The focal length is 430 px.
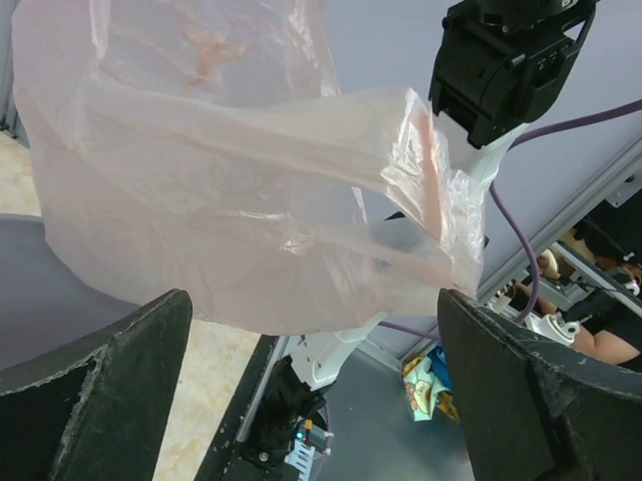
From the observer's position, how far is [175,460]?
23.29 inches

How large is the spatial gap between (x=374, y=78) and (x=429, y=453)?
0.70 m

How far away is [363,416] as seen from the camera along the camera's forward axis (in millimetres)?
831

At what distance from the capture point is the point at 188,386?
26.88 inches

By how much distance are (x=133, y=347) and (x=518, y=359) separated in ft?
0.28

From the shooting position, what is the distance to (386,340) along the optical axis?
0.97 meters

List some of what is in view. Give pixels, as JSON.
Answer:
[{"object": "bag", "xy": [231, 200]}]

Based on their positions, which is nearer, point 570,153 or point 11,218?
point 11,218

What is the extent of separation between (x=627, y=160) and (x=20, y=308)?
87.6 cm

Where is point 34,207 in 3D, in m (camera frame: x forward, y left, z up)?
(0.769, 0.520, 0.059)

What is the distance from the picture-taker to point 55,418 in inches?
2.79

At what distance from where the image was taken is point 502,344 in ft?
0.32

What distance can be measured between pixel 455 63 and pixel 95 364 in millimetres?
310

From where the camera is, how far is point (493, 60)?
29.0cm

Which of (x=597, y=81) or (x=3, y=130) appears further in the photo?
(x=3, y=130)

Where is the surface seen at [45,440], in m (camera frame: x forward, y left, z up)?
(0.068, 0.045, -0.032)

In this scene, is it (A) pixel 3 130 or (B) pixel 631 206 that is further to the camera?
(A) pixel 3 130

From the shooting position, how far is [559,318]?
127.8cm
